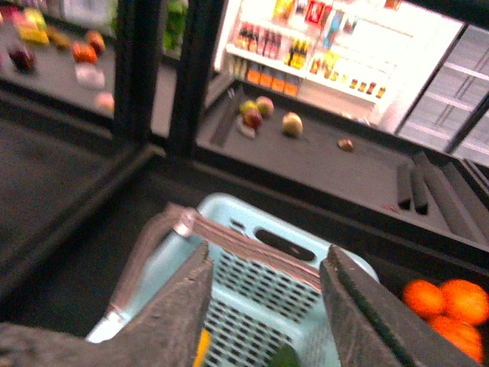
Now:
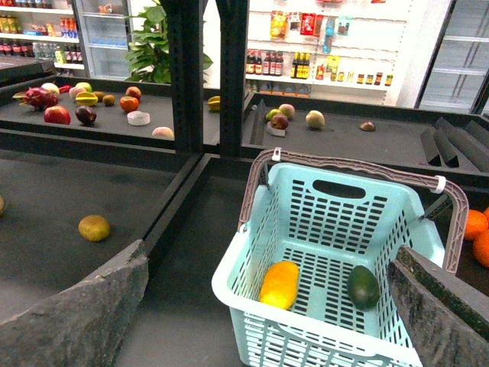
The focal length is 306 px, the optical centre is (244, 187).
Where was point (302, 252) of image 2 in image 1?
[225, 305]
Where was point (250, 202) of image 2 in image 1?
[135, 280]
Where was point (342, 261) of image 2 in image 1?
[270, 327]
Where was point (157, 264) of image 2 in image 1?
[28, 297]
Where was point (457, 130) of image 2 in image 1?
[434, 170]
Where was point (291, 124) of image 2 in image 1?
[265, 123]
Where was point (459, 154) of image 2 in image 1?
[431, 201]
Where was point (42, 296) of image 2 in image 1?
out of view
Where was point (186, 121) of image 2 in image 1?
[129, 101]
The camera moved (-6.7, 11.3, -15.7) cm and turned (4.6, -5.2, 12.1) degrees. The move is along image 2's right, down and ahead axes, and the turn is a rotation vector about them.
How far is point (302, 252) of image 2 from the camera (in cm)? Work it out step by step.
Match in image 1: (225, 305)
Lens distortion: small
With the camera's turn undone = (225, 305) rotated by (-4.6, 5.2, -12.1) degrees = (281, 333)
Parallax in y = 333 - 252 = 81 px
Pixels from centre = 333 - 187 = 146 px
Depth = (focal length * move down - pixels from centre * move ahead) / parallax = (306 * 11.3 - 146 * (-15.7)) / 81 = (3457.8 - (-2292.2)) / 81 = 5750 / 81 = 71.0 cm
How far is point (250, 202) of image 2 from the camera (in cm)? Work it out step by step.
Match in image 1: (135, 280)
Lens distortion: small
With the camera's turn undone = (135, 280) rotated by (-4.6, 5.2, -12.1) degrees = (187, 323)
Parallax in y = 323 - 202 = 121 px
Pixels from centre = 323 - 187 = 136 px
Depth = (focal length * move down - pixels from centre * move ahead) / parallax = (306 * 11.3 - 136 * (-15.7)) / 121 = (3457.8 - (-2135.2)) / 121 = 5593 / 121 = 46.2 cm
